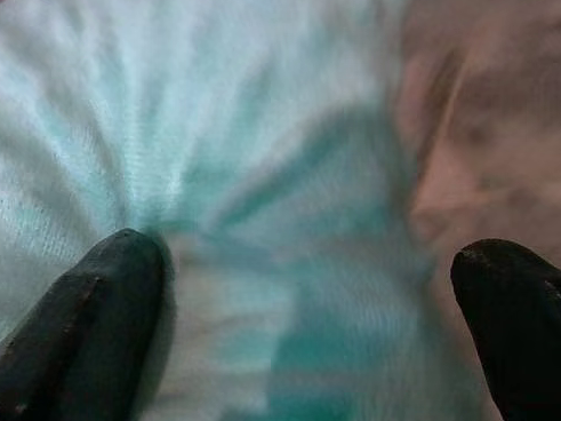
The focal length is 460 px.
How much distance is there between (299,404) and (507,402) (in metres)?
0.037

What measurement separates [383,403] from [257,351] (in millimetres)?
24

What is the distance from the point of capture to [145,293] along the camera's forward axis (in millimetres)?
81

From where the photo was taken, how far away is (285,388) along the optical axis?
0.254 ft

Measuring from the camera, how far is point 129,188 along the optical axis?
11.2 cm

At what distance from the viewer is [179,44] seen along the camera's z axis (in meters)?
0.122

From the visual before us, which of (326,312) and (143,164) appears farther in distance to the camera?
(143,164)

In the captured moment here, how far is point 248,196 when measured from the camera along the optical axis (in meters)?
0.110

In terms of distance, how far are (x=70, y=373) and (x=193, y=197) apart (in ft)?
0.187

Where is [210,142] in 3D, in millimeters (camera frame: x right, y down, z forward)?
(-17, -17, 115)

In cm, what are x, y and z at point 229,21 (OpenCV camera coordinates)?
(-1.3, -4.8, 11.9)

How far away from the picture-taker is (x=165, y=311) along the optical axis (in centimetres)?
9.3

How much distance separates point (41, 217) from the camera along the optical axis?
10.1 centimetres

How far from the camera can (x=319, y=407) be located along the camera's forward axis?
7.6 centimetres

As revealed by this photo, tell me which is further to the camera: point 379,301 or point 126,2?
point 126,2

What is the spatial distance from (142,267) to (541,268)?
2.74 inches

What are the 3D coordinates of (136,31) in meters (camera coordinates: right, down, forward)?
(-0.039, -0.048, 0.126)

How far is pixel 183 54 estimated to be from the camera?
0.400ft

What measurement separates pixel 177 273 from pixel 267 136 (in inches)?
1.61

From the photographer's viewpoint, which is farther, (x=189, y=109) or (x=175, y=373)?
(x=189, y=109)

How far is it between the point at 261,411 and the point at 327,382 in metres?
0.012
